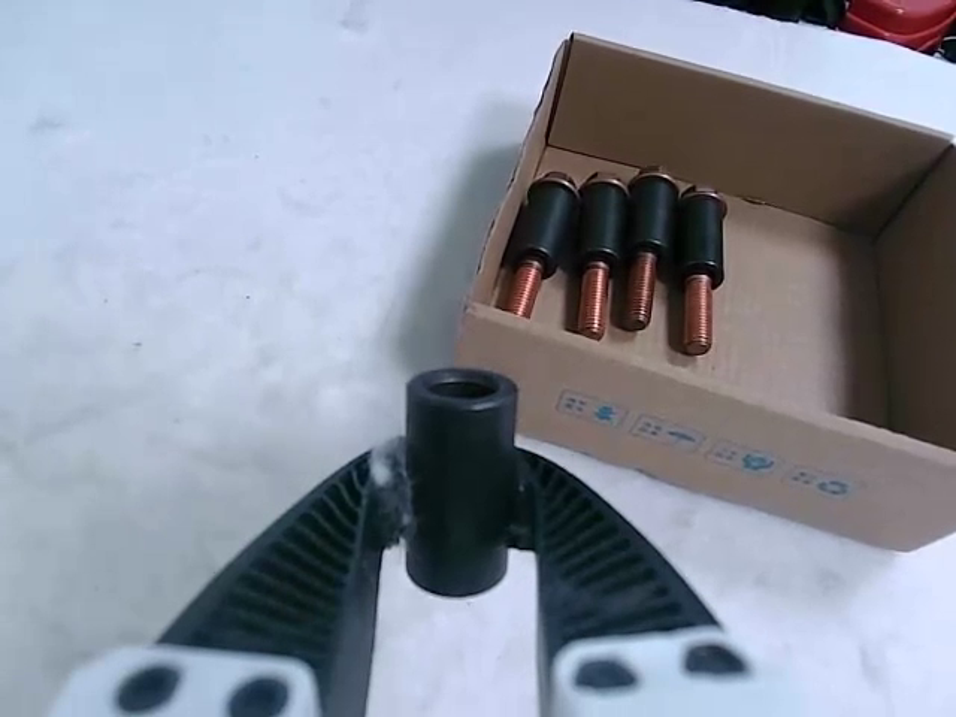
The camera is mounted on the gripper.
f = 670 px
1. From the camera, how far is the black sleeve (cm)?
11.6
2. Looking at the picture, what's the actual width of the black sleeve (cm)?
2.0
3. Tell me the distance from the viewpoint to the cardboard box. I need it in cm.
17.4
